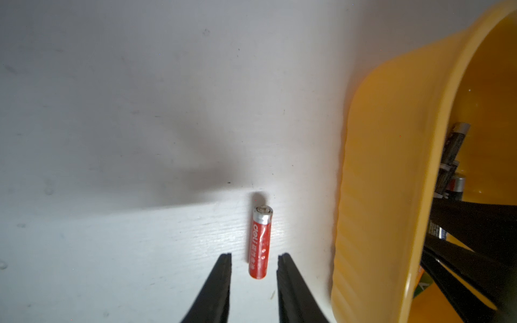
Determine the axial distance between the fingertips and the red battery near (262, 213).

1.1 in

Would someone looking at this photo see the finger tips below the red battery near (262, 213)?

yes

